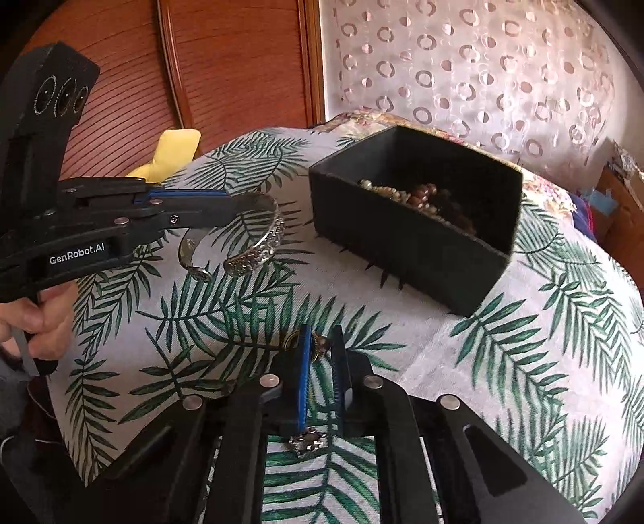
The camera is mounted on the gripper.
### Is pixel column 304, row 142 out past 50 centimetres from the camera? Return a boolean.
false

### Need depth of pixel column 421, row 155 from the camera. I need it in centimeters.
approx. 20 centimetres

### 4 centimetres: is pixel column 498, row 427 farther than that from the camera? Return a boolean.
true

